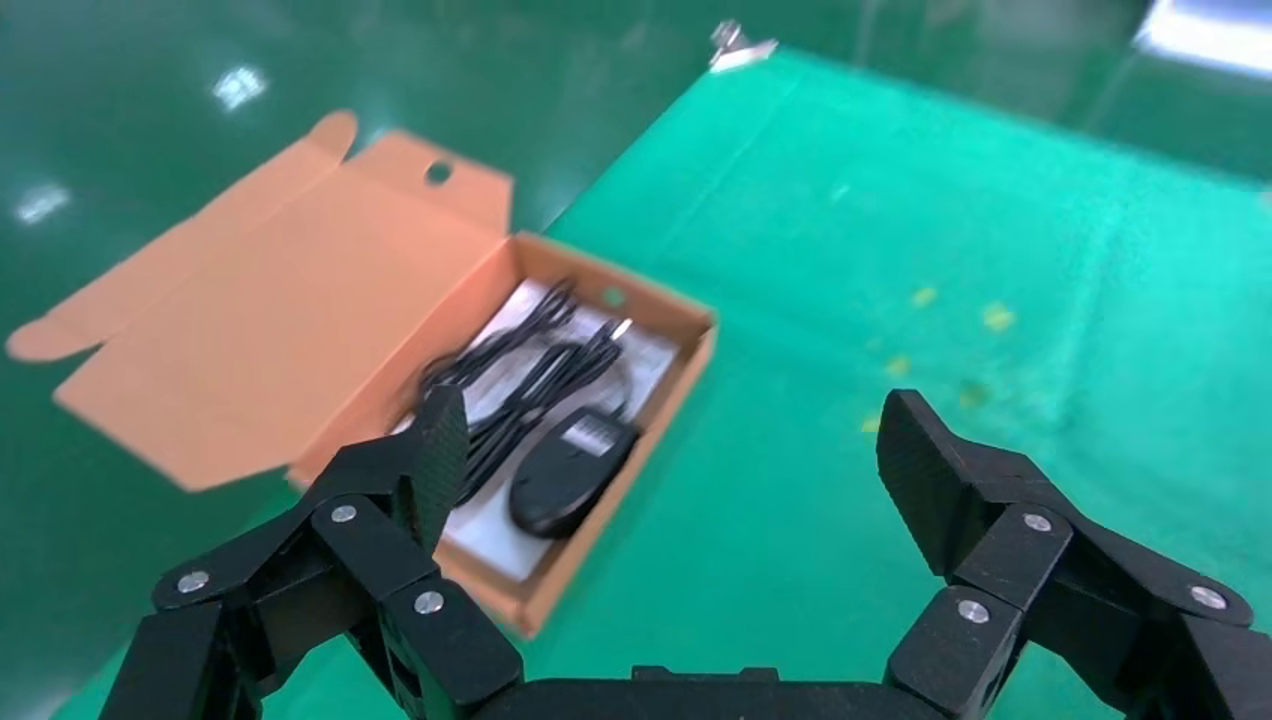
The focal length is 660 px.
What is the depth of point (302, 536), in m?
0.10
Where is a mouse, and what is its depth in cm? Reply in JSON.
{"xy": [572, 468], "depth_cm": 39.5}
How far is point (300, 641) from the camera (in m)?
0.10
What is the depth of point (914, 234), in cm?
51.4
